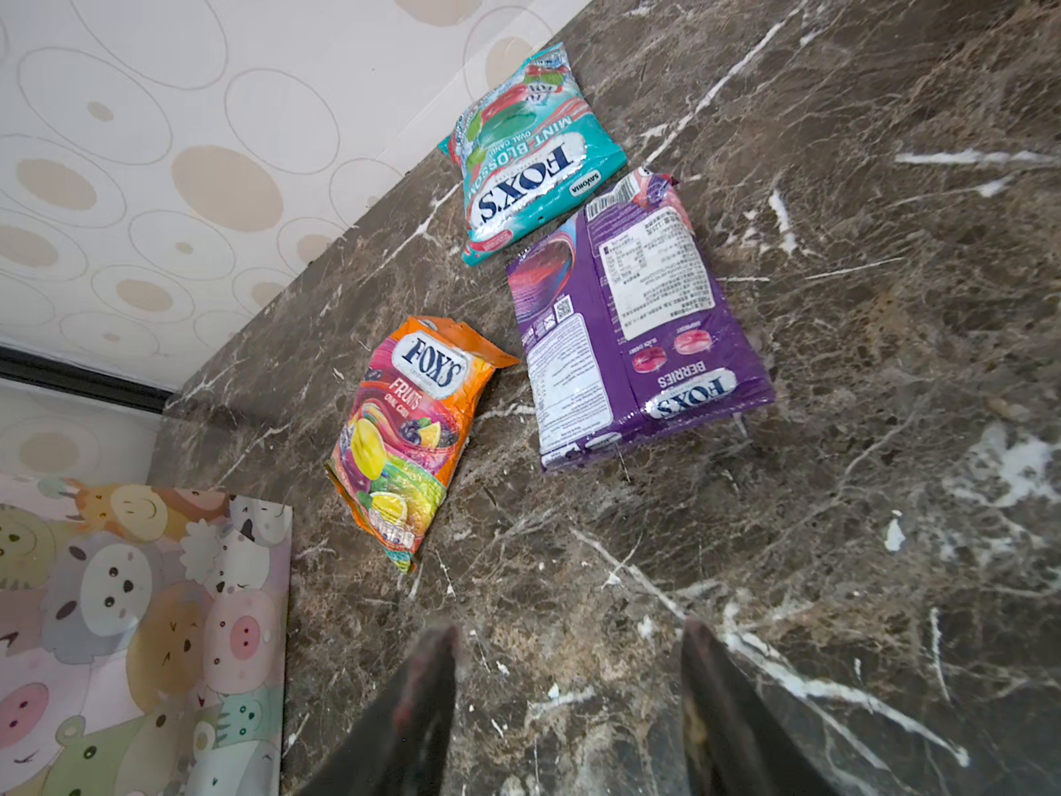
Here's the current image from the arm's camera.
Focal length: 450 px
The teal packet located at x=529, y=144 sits 33cm from the camera.
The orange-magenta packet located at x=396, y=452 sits 30cm from the camera.
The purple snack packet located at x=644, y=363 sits 23cm from the camera.
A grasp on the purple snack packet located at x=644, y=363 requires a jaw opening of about 12cm.
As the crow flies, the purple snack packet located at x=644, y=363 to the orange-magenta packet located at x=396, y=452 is 18cm.
